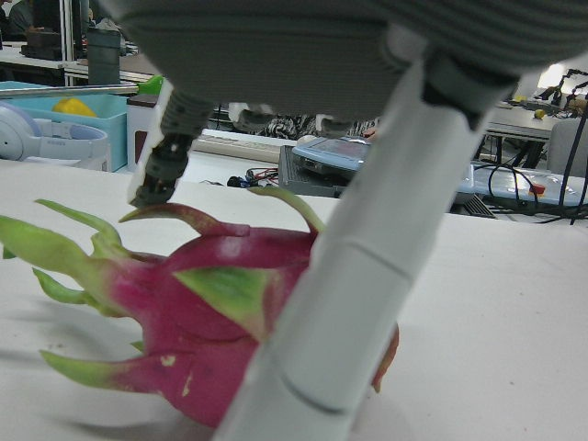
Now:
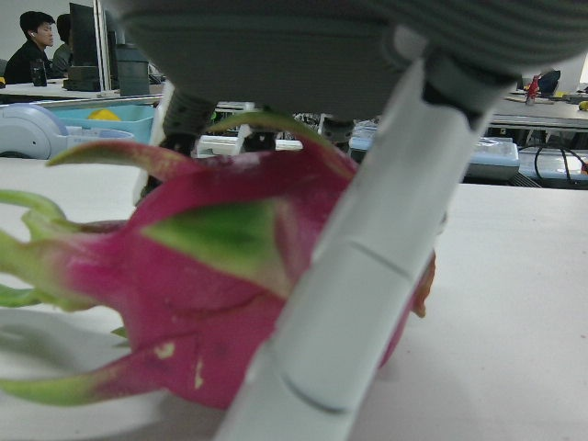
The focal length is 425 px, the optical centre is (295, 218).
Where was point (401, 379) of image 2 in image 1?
[362, 426]
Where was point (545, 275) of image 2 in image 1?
[487, 317]
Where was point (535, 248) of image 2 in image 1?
[480, 287]
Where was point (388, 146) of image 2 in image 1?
on the gripper
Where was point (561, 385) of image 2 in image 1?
[490, 431]
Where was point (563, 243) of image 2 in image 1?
[505, 283]
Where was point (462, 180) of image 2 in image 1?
hidden
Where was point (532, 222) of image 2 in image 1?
[480, 258]
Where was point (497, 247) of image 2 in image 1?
[449, 286]
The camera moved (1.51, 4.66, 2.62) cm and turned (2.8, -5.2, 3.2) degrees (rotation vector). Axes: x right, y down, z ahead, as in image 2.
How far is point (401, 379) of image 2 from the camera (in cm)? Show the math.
Match in image 1: (362, 426)
Lens distortion: small
With the camera's turn undone = (362, 426) rotated by (-2.8, 5.2, -3.2) degrees = (417, 452)
Disparity in y = 452 - 379 = 73 px
Pixels from centre = 452 - 218 = 234 px
Depth = (focal length · move down - pixels from centre · move ahead) / disparity = (425 · 4.66 - 234 · 2.62) / 73 = (1980.5 - 613.08) / 73 = 1367.42 / 73 = 18.7 cm
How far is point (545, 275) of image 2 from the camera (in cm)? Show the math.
Match in image 1: (487, 317)
Lens distortion: small
With the camera's turn undone = (487, 317) rotated by (-2.8, 5.2, -3.2) degrees = (545, 332)
Disparity in y = 332 - 275 = 57 px
Pixels from centre = 332 - 218 = 114 px
Depth = (focal length · move down - pixels from centre · move ahead) / disparity = (425 · 4.66 - 114 · 2.62) / 57 = (1980.5 - 298.68) / 57 = 1681.82 / 57 = 29.5 cm
